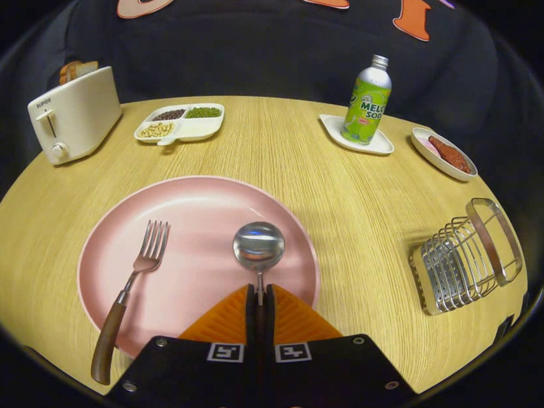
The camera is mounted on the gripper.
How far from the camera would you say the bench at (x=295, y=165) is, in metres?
0.294 metres.
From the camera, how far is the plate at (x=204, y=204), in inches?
8.4 inches.
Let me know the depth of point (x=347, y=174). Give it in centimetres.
29.3 centimetres.
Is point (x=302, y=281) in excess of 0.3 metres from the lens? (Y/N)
N.
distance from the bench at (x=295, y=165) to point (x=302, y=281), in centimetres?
18.9 centimetres.
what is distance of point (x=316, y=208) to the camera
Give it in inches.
9.4 inches.
